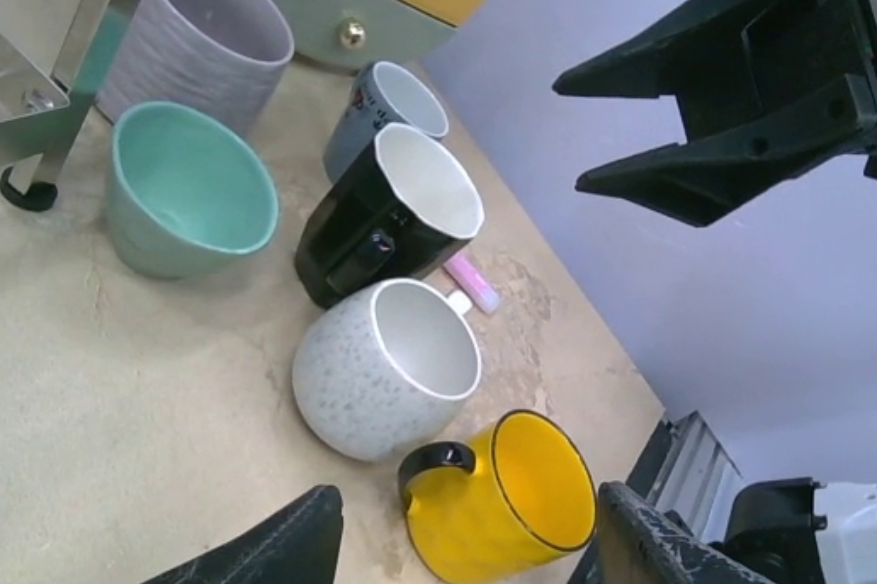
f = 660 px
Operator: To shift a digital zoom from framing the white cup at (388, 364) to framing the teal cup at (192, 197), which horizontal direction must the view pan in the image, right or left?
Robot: left
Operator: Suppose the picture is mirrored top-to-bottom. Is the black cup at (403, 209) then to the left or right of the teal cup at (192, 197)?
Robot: right
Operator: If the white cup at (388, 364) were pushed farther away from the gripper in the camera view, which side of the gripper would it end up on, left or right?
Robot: left
